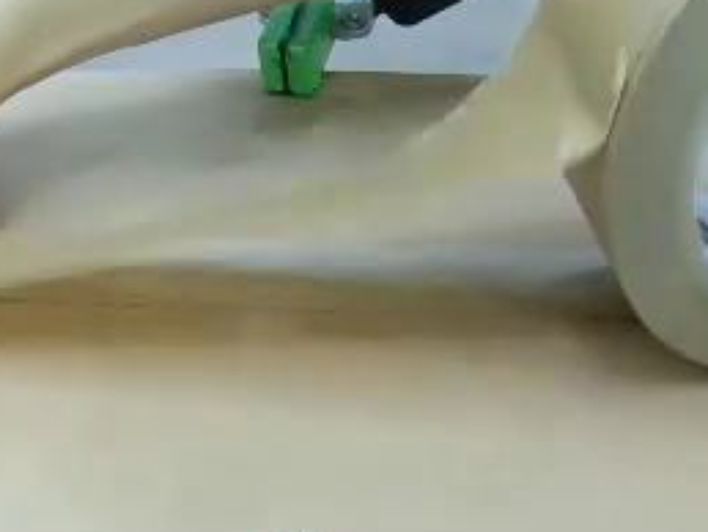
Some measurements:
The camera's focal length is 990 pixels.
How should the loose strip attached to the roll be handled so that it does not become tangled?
Keep it taut and untwisted.
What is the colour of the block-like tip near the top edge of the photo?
The block-like tip is bright green.
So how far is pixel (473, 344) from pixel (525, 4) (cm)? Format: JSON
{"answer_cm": 47.2}
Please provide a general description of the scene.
A roll of pale, tape-like material stands at the right, with a loose, twisted strip extending from it towards the left. Beneath it is a light tan surface with a thin, dark line running across it. A small clamp-like object with a coloured tip and metal hardware is visible near the top.
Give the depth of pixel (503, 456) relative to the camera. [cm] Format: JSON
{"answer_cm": 18.3}
